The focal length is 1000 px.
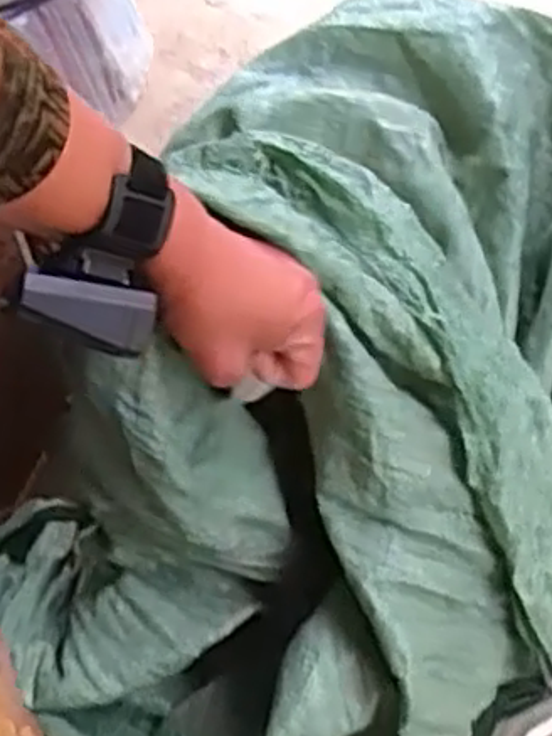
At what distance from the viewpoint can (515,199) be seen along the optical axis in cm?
74.5

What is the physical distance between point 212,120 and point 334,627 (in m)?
0.357

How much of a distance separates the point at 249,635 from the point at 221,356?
29.1 cm

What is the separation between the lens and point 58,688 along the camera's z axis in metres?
0.670

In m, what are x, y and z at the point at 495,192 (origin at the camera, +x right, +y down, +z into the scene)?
(0.162, -0.131, 0.754)

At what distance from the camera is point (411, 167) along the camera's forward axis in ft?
2.351

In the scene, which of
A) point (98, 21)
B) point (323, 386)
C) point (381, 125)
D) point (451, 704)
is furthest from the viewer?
point (98, 21)

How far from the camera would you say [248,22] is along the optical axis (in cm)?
170.7

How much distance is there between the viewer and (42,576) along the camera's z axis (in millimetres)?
738

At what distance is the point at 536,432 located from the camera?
643mm

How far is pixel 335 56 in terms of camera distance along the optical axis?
0.836 metres

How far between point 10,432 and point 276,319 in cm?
42.3

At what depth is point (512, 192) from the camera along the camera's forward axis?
2.448 feet

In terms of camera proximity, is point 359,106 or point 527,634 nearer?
point 527,634

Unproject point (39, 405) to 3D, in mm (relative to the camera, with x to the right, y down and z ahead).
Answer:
(-202, 31, 853)

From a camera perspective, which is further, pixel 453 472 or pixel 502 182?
pixel 502 182

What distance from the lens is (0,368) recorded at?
83.8 centimetres

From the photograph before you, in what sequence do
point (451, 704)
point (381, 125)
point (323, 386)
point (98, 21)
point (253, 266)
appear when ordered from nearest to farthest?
1. point (253, 266)
2. point (323, 386)
3. point (451, 704)
4. point (381, 125)
5. point (98, 21)

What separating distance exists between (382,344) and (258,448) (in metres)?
0.101

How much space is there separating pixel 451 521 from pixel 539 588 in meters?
0.072

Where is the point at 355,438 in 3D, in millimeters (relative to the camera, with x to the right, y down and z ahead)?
(44, 38, 590)

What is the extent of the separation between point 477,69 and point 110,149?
43.4 centimetres

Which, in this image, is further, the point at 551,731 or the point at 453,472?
the point at 551,731
